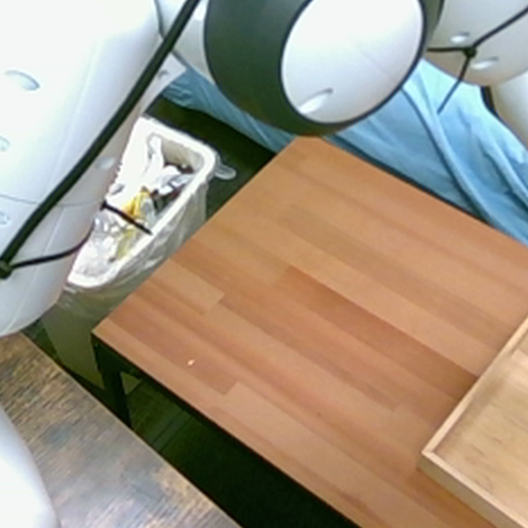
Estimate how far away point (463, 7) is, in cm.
47.4
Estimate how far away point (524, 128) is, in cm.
72.3
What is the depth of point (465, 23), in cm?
48.4
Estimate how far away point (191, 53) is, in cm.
42.8
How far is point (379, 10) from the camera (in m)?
0.37
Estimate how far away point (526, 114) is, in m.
0.72
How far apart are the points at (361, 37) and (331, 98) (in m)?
0.03
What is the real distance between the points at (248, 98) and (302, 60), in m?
0.03
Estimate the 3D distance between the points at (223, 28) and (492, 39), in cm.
18.5
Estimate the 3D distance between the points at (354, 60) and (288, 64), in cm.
2.8
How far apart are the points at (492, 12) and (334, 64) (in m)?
0.15
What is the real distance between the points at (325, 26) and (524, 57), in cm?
19.8
